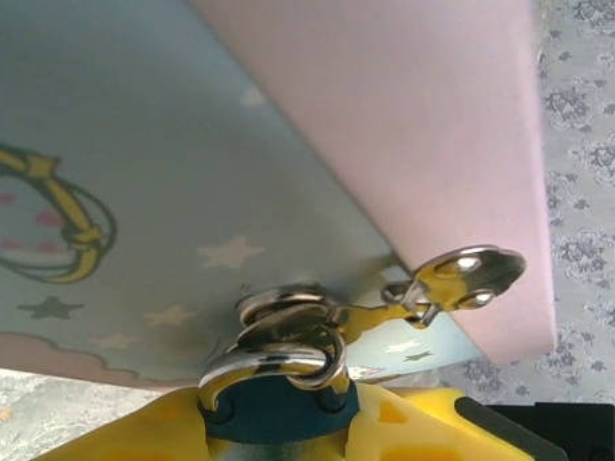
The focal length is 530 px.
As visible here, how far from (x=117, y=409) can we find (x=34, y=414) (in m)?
0.037

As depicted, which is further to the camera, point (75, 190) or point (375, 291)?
point (375, 291)

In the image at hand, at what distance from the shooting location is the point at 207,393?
0.242 ft

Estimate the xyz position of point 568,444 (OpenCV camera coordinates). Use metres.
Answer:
(0.078, 0.064, 0.164)

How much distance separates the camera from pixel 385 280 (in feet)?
0.220

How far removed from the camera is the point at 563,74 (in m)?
0.665

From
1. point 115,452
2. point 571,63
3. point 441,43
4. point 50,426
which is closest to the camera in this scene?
point 441,43

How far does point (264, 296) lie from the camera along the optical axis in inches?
2.65

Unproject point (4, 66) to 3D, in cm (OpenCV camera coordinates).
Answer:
(-2.1, -1.1, 3.5)

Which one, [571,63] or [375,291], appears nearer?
[375,291]

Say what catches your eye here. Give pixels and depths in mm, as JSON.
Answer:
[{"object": "padlock", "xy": [264, 416], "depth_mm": 78}, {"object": "lid", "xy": [395, 64], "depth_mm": 40}, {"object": "thin metal shackle", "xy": [268, 366], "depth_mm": 69}, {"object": "silver hasp", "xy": [282, 303], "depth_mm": 69}]

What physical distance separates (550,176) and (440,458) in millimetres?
656

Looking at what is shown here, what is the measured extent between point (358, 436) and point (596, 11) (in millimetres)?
735

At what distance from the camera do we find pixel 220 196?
0.161 ft

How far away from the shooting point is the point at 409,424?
0.258 feet

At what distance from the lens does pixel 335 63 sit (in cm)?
3.9

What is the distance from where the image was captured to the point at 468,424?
5.21 inches
